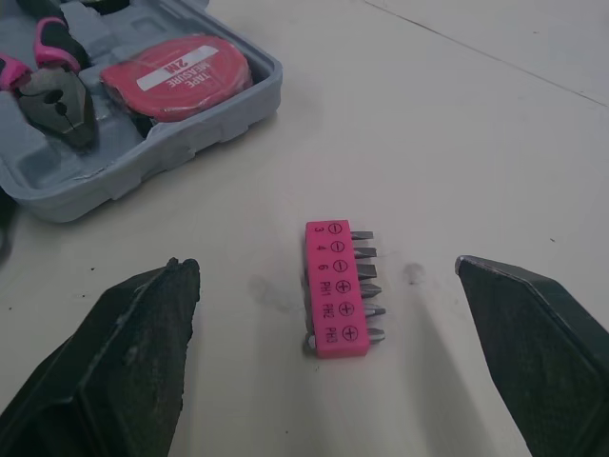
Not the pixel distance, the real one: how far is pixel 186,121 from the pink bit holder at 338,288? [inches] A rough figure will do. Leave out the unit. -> 4
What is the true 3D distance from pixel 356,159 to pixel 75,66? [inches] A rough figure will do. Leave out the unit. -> 6
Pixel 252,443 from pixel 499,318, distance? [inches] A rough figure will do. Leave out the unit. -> 3
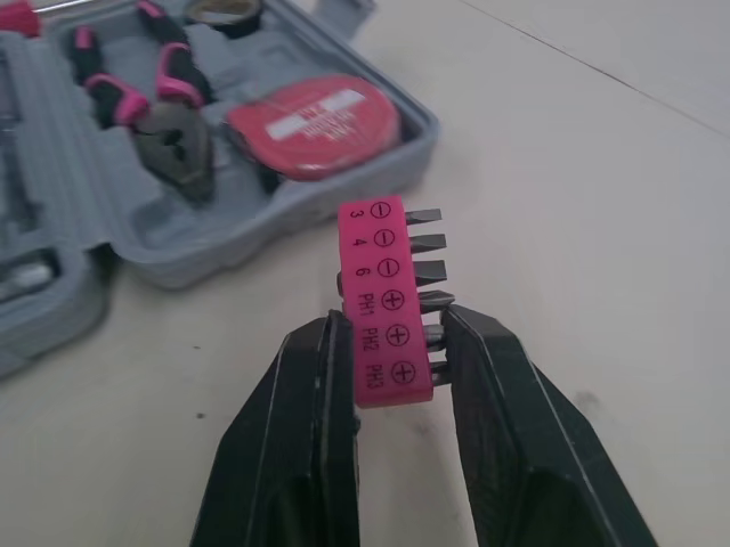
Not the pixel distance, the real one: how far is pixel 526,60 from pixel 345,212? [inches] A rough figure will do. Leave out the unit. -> 7
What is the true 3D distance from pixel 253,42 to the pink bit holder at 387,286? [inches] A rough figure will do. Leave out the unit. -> 8
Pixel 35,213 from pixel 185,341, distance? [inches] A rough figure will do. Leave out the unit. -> 3
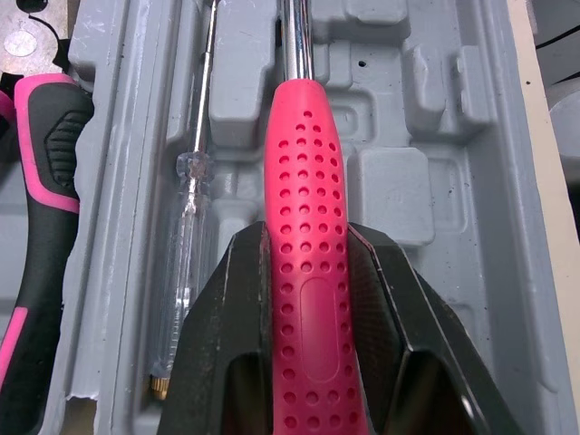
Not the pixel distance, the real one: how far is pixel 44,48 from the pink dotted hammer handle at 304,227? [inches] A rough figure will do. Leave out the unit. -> 4
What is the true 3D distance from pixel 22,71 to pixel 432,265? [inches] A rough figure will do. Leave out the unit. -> 5
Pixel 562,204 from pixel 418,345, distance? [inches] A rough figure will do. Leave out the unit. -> 4
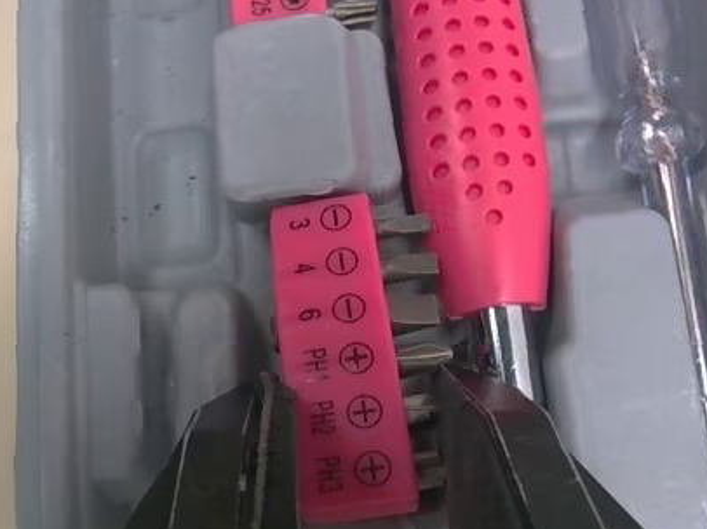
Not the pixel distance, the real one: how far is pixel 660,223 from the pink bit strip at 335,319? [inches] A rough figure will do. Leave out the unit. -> 2
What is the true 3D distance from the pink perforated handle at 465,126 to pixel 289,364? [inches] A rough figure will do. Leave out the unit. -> 2
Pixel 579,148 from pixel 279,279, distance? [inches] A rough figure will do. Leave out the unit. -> 2
